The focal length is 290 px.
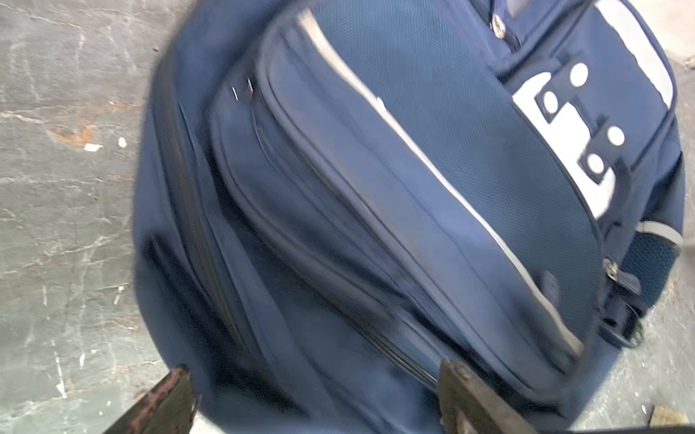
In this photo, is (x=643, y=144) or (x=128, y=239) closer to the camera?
(x=128, y=239)

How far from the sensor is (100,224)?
0.142 m

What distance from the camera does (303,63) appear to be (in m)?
0.147

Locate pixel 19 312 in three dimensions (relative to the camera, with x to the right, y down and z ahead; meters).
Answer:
(-0.154, 0.042, 0.122)

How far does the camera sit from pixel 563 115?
0.238m

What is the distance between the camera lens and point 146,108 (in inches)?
6.06

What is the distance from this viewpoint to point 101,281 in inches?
5.43

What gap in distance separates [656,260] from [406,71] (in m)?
0.243

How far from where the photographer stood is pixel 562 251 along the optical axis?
0.660 feet

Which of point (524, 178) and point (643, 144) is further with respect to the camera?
point (643, 144)

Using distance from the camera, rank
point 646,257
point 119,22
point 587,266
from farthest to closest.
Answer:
1. point 646,257
2. point 587,266
3. point 119,22

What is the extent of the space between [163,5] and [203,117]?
95mm

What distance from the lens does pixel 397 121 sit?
6.55 inches

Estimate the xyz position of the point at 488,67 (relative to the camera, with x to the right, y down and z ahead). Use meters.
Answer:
(0.102, -0.102, 0.226)

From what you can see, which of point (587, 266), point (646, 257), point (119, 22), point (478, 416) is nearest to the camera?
point (478, 416)

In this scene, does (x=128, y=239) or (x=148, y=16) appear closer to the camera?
(x=128, y=239)

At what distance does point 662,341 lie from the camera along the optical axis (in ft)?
1.122

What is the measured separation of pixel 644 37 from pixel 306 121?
1.030 feet

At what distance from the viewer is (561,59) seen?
0.814ft

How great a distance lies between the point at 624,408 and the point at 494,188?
0.872ft

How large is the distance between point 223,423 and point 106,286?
0.289ft

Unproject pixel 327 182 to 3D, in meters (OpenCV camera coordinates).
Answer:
(-0.010, -0.015, 0.139)

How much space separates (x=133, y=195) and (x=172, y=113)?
0.048m
